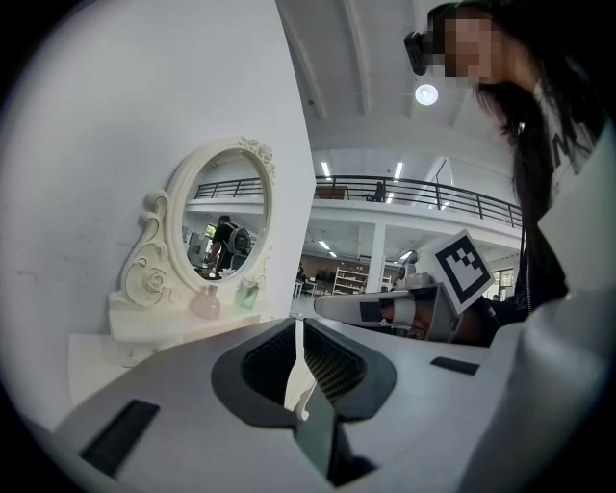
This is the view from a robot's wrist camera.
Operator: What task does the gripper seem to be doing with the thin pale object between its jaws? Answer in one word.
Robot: Grasping
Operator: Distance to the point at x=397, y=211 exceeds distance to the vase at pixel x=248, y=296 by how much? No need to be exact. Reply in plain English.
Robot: The extra depth of the point at x=397, y=211 over the vase at pixel x=248, y=296 is 2.2 m.
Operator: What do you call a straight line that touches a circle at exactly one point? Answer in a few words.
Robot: A tangent line
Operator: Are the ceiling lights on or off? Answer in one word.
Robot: On
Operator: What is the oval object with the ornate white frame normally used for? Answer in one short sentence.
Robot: It is used for looking at your own reflection.
